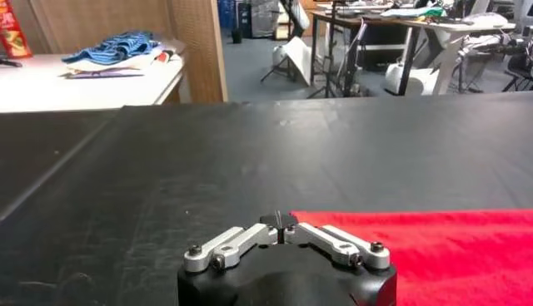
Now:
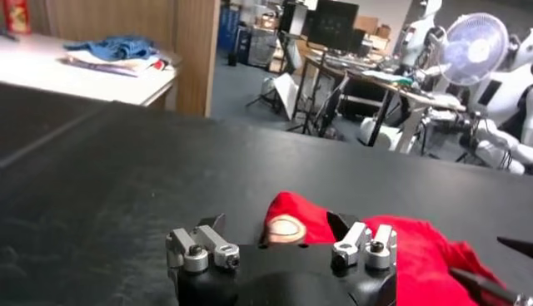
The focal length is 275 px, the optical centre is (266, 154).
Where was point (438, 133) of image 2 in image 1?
[475, 63]
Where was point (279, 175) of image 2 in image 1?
[327, 153]
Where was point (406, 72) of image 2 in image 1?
[430, 2]
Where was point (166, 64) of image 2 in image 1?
[170, 54]
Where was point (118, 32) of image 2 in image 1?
[115, 33]
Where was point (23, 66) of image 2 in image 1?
[28, 90]
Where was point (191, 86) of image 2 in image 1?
[202, 71]
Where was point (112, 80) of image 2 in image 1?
[119, 84]
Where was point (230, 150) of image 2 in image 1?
[262, 134]
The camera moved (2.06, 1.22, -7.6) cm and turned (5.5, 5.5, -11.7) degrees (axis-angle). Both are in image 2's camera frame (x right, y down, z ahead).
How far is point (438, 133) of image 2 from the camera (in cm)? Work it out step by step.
Match in image 1: (475, 63)
Lens distortion: small
Corrected for the turn = (475, 63) rotated by (-5.5, -5.5, 11.7) degrees = (443, 134)
Parallax in x = 443 - 438 = 5 px, too small to triangulate
Depth by eye ≈ 333.1 cm
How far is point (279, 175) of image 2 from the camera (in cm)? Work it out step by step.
Match in image 1: (327, 153)
Lens distortion: small
Corrected for the turn = (327, 153) rotated by (-5.5, -5.5, 11.7) degrees = (297, 189)
Parallax in x = 297 - 279 = 18 px
Pixels from centre = 297 - 266 = 31 px
Depth = (focal length · move right - pixels from centre · move ahead) / parallax = (275 · 2.06 - 31 · (-7.6)) / 18 = (566.5 - (-235.6)) / 18 = 802.1 / 18 = 44.6 cm
